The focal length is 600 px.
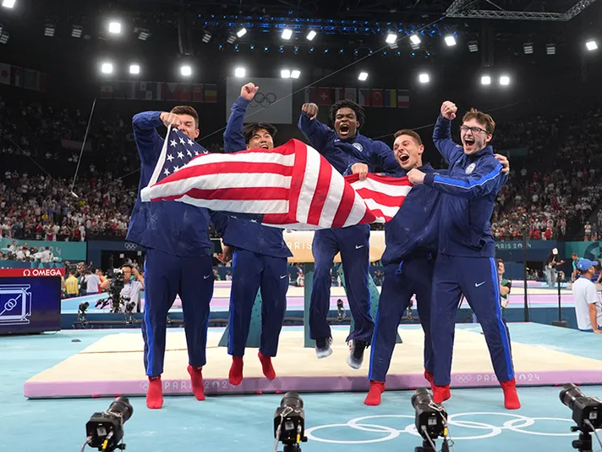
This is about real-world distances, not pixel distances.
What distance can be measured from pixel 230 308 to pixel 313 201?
1.32 meters

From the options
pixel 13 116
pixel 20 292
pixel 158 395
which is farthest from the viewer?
pixel 13 116

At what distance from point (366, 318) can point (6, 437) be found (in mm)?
2881

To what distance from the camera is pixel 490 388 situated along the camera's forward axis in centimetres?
524

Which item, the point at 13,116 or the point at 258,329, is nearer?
the point at 258,329

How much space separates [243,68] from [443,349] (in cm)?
2349

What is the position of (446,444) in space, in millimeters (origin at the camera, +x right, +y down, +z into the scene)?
(603, 909, 2474)

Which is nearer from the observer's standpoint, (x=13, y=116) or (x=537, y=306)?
(x=537, y=306)

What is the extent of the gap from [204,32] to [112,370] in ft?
70.6

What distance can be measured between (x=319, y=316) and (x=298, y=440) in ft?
9.97

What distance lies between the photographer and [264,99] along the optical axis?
28.7m

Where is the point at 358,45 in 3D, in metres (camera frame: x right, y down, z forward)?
(2.59, -8.06, 26.58)

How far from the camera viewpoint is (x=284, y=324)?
1292cm

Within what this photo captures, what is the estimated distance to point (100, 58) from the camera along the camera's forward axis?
89.7 feet

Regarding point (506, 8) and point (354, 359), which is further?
point (506, 8)

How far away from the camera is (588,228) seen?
25784mm

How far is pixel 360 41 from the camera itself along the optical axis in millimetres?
26413

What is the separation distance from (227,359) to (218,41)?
21.4 m

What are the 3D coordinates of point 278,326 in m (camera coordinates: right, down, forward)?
(-0.19, 0.84, 4.99)

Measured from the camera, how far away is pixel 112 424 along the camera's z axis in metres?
2.31

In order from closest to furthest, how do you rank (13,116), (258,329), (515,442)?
(515,442) < (258,329) < (13,116)

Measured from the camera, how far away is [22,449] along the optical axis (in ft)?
10.8

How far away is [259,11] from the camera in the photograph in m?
23.6
